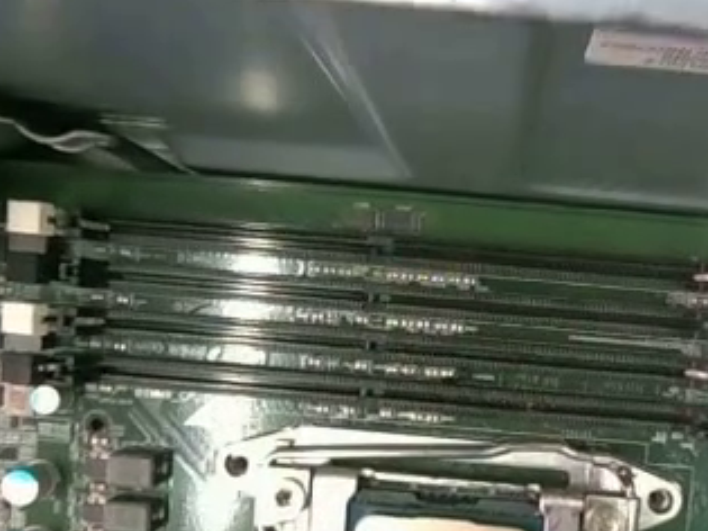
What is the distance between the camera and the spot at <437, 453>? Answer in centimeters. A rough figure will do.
19 centimeters
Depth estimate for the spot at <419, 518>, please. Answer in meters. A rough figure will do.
0.19 meters
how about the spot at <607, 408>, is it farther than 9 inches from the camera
No
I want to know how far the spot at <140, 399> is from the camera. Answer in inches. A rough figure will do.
8 inches
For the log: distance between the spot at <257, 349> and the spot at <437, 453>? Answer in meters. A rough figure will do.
0.05 meters
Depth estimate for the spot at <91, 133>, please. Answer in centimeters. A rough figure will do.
18 centimeters
